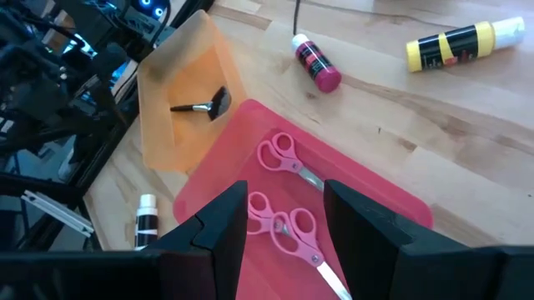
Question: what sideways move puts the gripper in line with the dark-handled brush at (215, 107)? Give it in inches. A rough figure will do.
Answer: 4 in to the left.

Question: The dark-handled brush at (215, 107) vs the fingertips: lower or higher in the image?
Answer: Higher.

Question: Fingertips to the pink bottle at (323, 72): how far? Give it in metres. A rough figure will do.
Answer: 0.27 m.

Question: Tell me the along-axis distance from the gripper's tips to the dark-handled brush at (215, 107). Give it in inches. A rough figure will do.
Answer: 14 in.

